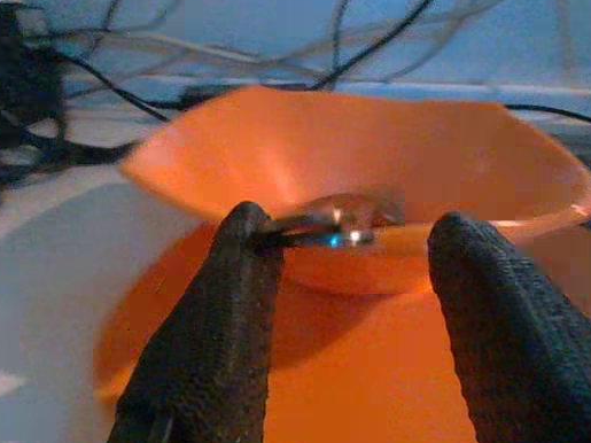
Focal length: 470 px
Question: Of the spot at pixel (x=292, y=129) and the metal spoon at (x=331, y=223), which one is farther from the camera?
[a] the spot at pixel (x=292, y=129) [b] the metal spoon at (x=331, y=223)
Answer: a

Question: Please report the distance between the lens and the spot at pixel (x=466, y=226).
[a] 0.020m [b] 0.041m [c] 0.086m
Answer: c

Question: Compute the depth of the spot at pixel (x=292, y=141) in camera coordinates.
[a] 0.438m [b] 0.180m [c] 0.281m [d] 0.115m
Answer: c

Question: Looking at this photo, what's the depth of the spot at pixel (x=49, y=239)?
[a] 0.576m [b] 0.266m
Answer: b

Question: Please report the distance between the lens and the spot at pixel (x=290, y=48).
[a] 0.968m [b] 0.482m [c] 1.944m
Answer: b

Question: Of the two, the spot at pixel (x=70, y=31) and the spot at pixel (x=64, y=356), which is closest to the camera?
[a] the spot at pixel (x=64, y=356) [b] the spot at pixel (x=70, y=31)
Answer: a

